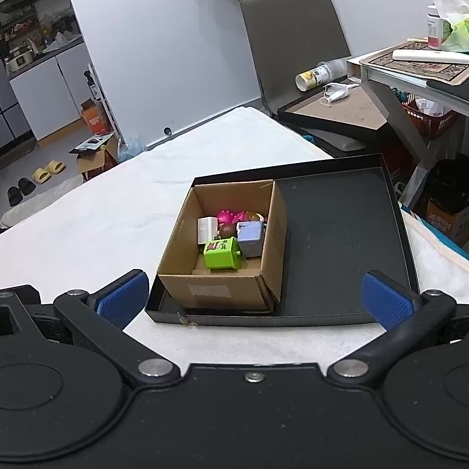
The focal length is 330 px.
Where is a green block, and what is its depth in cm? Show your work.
Location: (221, 253)
Opposite edges: (203, 254), (241, 253)
Size in the image = √((241 - 203)² + (254 - 253)²) = 38 px
Actual size ≈ 6.1 cm
Distance = focal length × actual size / size in the image = 330 × 6.1 / 38 = 53.0 cm
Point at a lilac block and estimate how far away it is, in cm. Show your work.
Location: (250, 238)
Opposite edges: (250, 221), (250, 257)
Size in the image = 257 - 221 = 36 px
Actual size ≈ 5.8 cm
Distance = focal length × actual size / size in the image = 330 × 5.8 / 36 = 53.2 cm
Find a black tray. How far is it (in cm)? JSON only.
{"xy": [342, 219], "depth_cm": 57.2}
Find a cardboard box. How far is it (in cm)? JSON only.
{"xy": [218, 286], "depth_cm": 42.2}
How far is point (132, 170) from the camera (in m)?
0.89
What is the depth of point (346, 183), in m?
0.64
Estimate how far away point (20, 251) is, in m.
0.71
